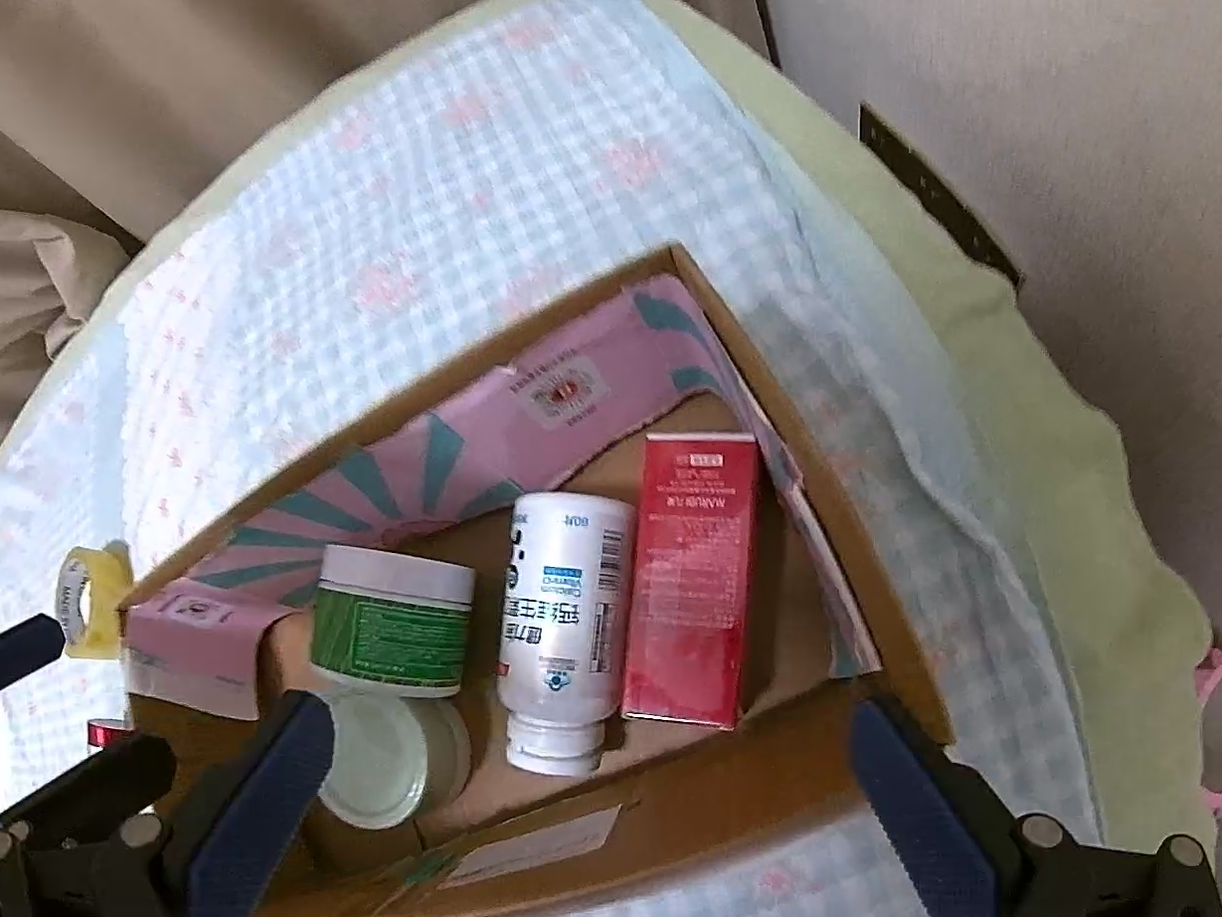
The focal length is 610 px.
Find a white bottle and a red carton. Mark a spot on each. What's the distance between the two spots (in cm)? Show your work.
White bottle: at (567, 585), depth ≈ 22.3 cm
Red carton: at (699, 481), depth ≈ 21.8 cm
Gap across the image ≈ 6.1 cm
Depth gap = 22.3 - 21.8 = 0.5 cm
Straight-line distance = √(gap across the image² + depth gap²) = √(6.1² + 0.5²) = 6.1 cm
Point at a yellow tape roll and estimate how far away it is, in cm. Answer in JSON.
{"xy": [91, 576], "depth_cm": 36.2}
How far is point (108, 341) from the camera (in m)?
0.489
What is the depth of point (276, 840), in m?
0.079
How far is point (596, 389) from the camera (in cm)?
22.5
